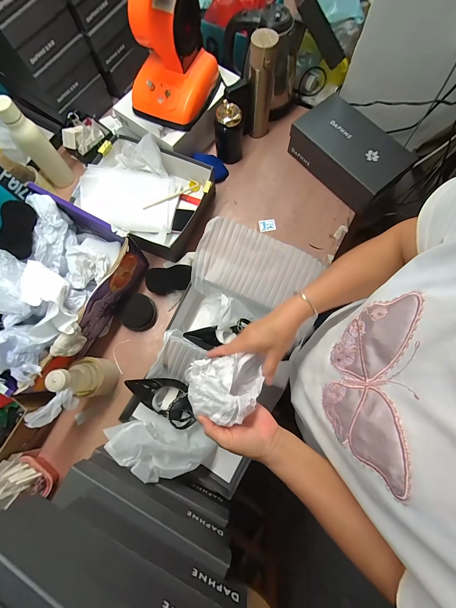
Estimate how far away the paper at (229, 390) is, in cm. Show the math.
Edge pixels: (185, 379), (264, 379)
Real span: about 11.7 cm
Apparent span = 264 - 185 = 79 px
Focal length: about 270 px
Distance = focal length * real span / apparent span = 270 * 11.7 / 79 = 40.0 cm
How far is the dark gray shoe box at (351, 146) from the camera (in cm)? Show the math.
Edge pixels: (305, 113), (386, 185)
Real span: about 30.5 cm
Apparent span = sqrt((386 - 305)^2 + (185 - 113)^2) = 108 px
Distance = focal length * real span / apparent span = 270 * 30.5 / 108 = 76.2 cm
